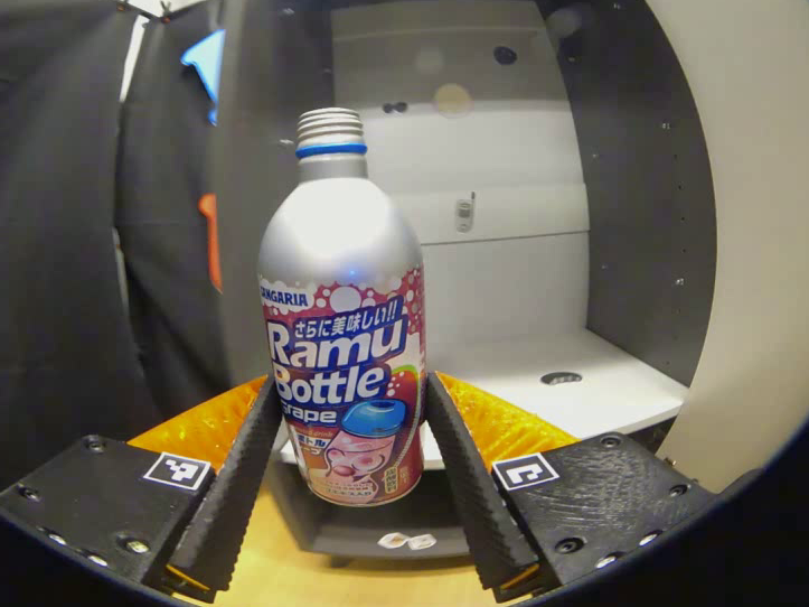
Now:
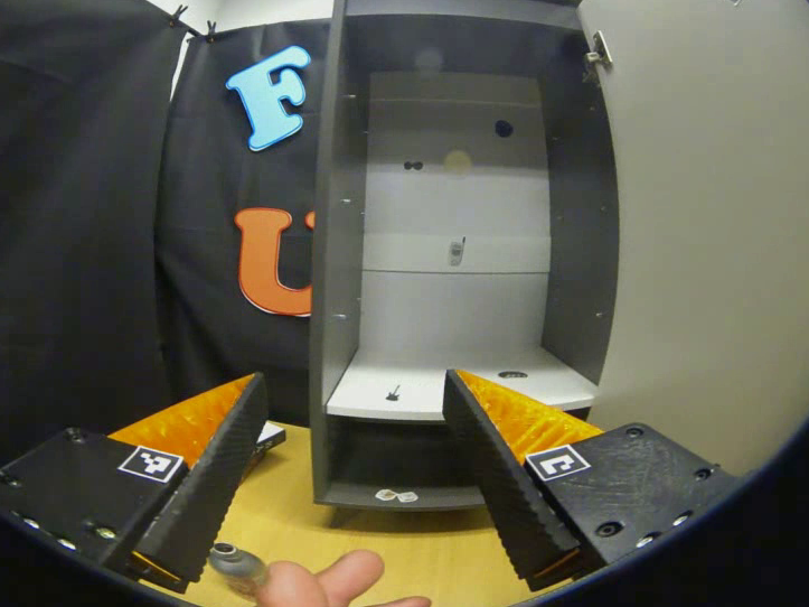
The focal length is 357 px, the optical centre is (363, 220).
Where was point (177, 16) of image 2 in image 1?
[126, 0]
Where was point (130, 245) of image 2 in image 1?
[92, 248]
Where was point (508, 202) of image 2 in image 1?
[523, 143]
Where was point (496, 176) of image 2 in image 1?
[503, 111]
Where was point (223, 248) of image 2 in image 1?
[190, 240]
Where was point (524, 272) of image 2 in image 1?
[556, 233]
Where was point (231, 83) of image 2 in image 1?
[187, 58]
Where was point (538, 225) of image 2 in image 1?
[567, 170]
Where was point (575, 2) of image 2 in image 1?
out of view
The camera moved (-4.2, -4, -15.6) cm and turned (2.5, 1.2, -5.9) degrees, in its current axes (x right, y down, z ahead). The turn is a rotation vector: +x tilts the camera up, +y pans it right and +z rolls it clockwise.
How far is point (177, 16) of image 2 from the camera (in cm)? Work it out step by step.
Match in image 1: (126, 0)
Lens distortion: too large to triangulate
Estimated depth ~ 88.2 cm
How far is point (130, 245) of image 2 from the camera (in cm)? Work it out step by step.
Match in image 1: (92, 248)
Lens distortion: too large to triangulate
Estimated depth ~ 81.3 cm
